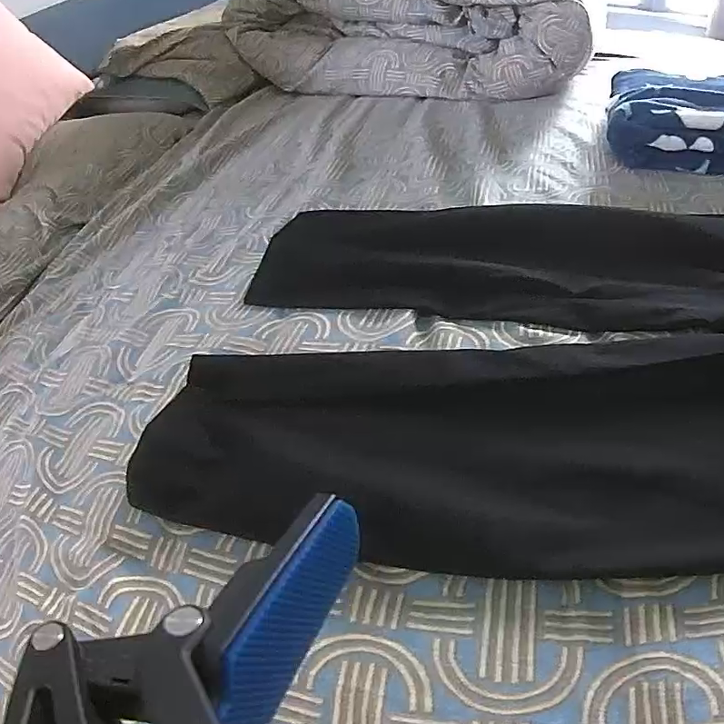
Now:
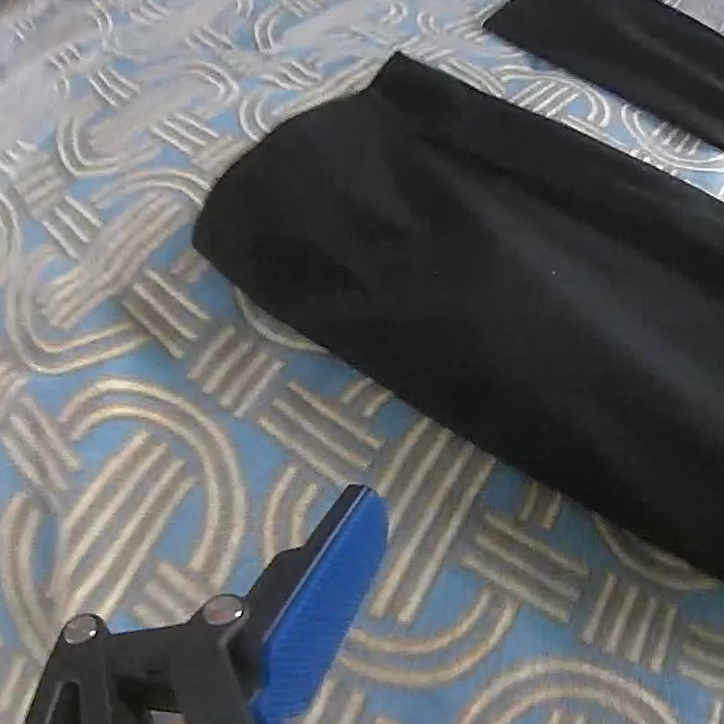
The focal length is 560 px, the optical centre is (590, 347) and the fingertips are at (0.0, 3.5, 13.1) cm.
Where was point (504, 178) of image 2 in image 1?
[270, 405]
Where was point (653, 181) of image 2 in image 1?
[361, 362]
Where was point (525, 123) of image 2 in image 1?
[275, 365]
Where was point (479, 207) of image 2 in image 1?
[254, 430]
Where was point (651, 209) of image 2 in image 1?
[369, 382]
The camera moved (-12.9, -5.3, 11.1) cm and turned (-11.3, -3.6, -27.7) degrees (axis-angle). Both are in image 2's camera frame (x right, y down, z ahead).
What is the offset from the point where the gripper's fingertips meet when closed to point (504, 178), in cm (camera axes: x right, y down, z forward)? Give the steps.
Same point in image 1: (270, 405)
Lens distortion: too large to triangulate
Estimated depth: about 19.5 cm
Right of the camera: about -3.1 cm
Down from the camera: about -6.2 cm
From the fingertips = (right, down, depth) - fingertips = (-3.1, -6.2, 19.5) - (0.0, 3.5, 13.1) = (-3.1, -9.7, 6.4) cm
Between the fingers? no
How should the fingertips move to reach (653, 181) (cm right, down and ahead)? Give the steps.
Same point in image 1: (361, 362)
Lens distortion: too large to triangulate
Estimated depth: about 21.7 cm
Right of the camera: about 2.6 cm
Down from the camera: about -6.7 cm
From the fingertips = (right, down, depth) - fingertips = (2.6, -6.7, 21.7) - (0.0, 3.5, 13.1) = (2.6, -10.2, 8.6) cm
Between the fingers? no
